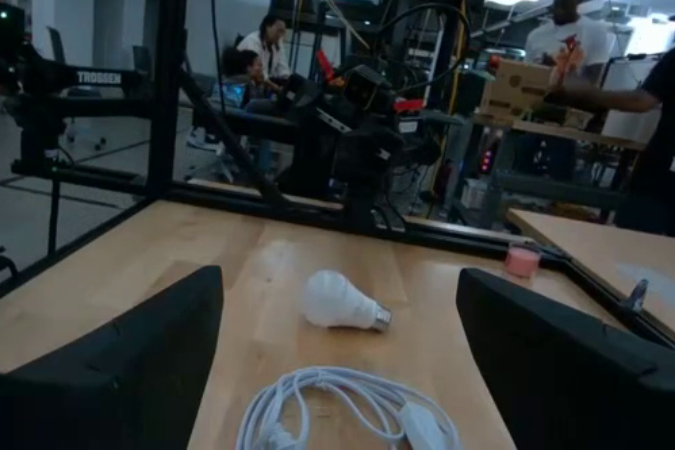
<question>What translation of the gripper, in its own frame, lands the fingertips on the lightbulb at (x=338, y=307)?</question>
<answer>30 millimeters to the right, 197 millimeters down, 294 millimeters forward</answer>
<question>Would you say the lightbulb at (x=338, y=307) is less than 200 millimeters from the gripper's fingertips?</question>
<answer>Nope</answer>
